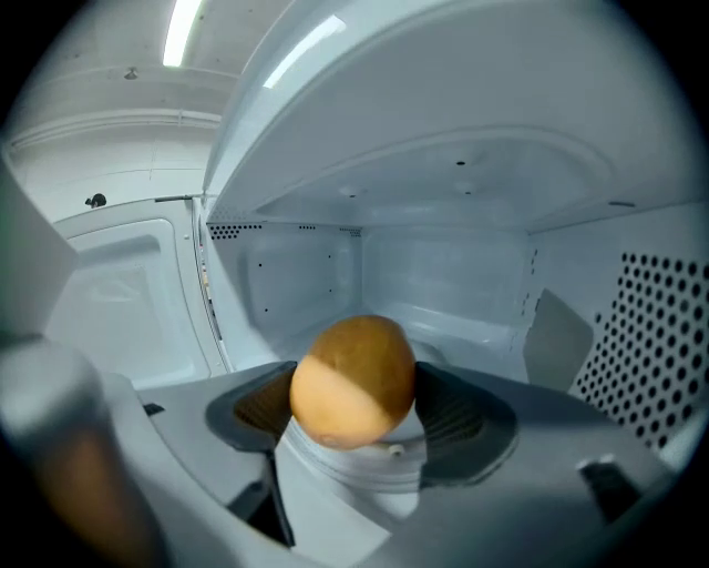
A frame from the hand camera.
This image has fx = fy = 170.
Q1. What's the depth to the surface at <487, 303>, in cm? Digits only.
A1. 22.5

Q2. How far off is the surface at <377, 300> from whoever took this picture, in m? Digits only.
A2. 0.343

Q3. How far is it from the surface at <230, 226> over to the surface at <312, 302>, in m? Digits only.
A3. 0.170

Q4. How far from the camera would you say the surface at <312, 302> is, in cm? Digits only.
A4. 28.0

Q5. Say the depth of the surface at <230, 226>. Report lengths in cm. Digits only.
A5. 15.1

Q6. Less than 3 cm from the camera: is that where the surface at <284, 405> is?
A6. No.

